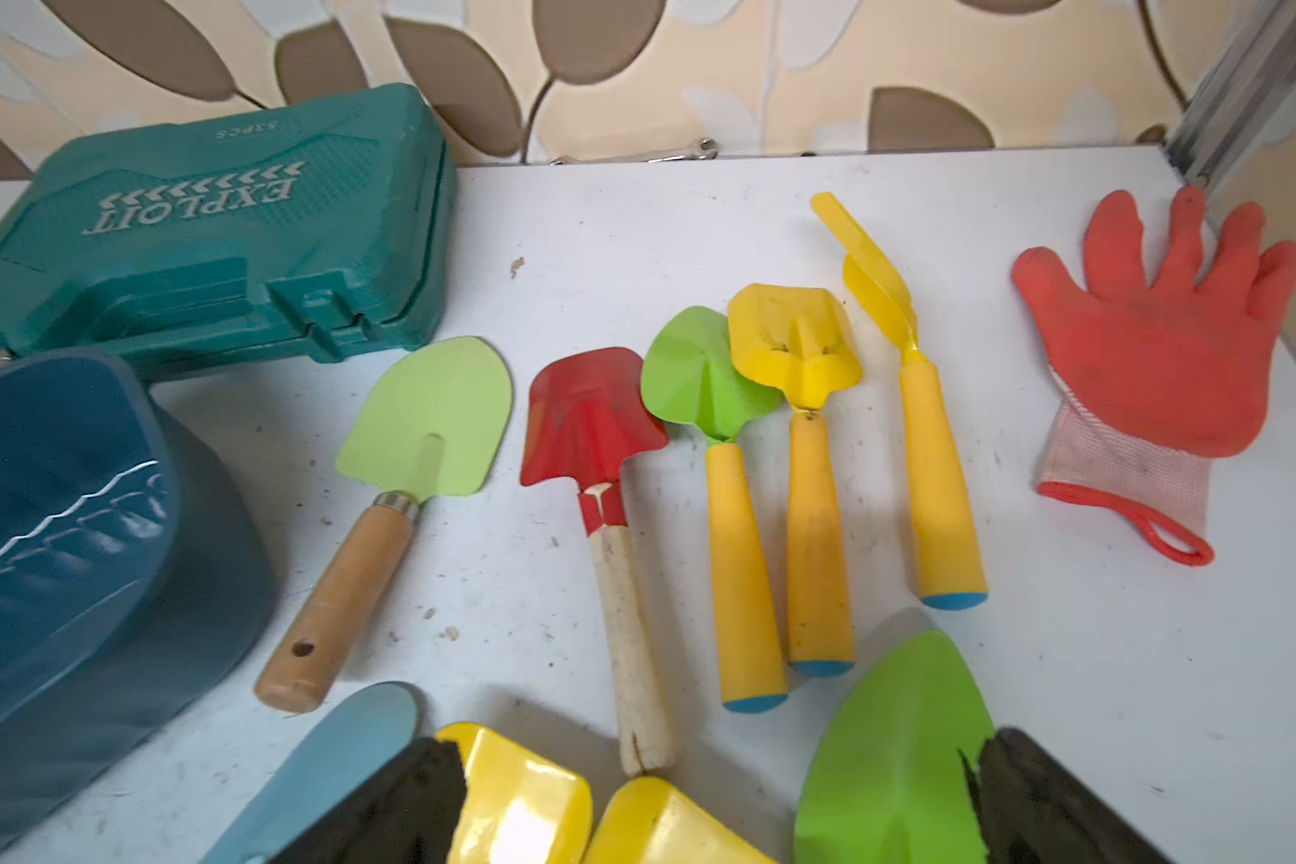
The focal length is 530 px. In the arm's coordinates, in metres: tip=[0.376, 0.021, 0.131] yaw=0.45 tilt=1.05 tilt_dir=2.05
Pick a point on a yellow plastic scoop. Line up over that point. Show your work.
Yellow plastic scoop: at (950, 570)
Spot straight below the gripper: (725, 808)
Gap right in the image ≈ 0.090 m
Gap up in the image ≈ 0.074 m
Image right, in the arm's axes = (cos(yaw), sin(yaw)) = (cos(0.45), sin(0.45)) = (0.900, 0.435)
Image up, in the arm's axes = (-sin(yaw), cos(yaw)) = (-0.435, 0.900)
Move = gap right × image right + gap up × image up = 0.090 × (0.900, 0.435) + 0.074 × (-0.435, 0.900) = (0.049, 0.106) m
New position = tip + move = (0.376, 0.021) + (0.049, 0.106) = (0.425, 0.127) m
Length of the move = √(0.049² + 0.106²) = 0.117 m
Lined up before the move (within 0.02 m)? 0.117 ≥ 0.02, so no
